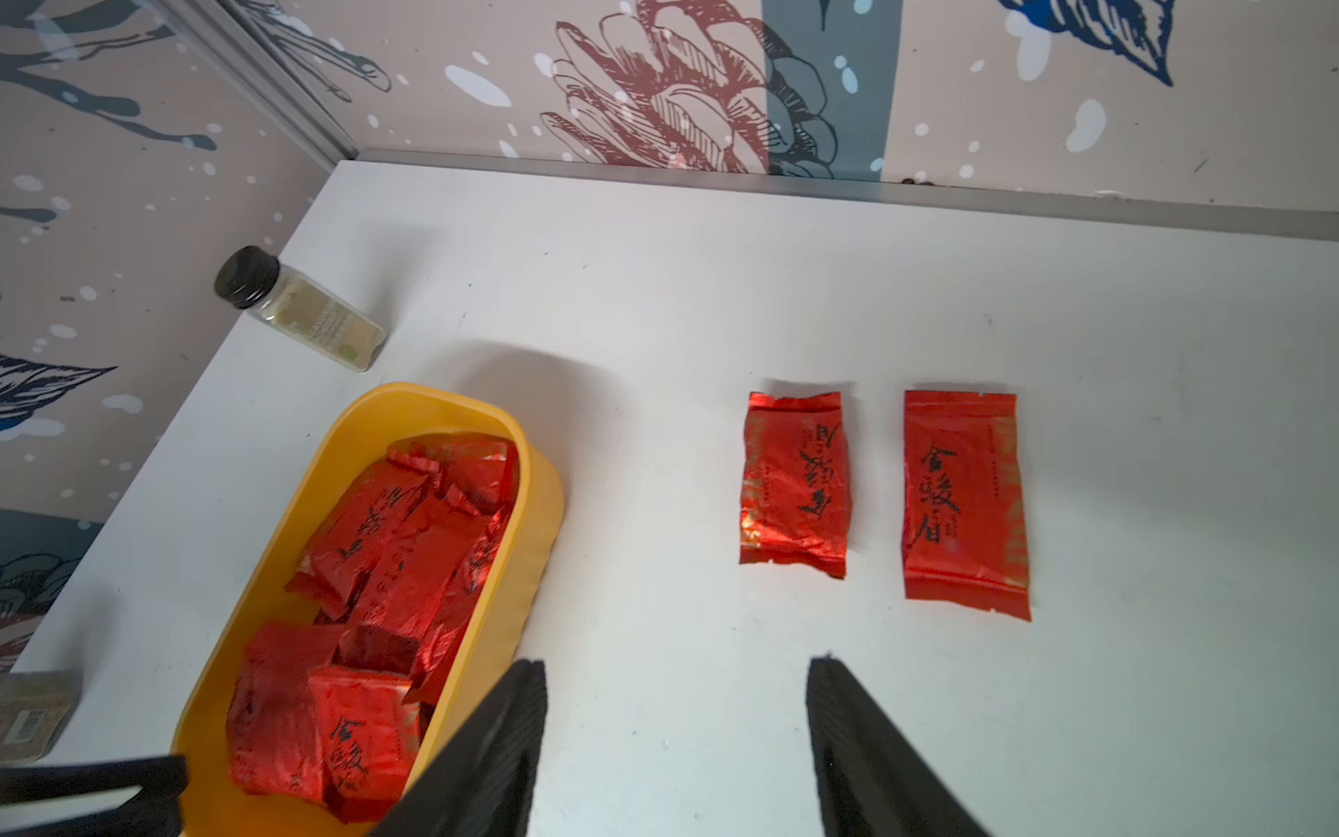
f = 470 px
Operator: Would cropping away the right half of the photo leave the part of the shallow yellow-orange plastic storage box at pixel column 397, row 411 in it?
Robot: yes
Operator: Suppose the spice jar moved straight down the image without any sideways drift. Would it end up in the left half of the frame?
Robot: yes
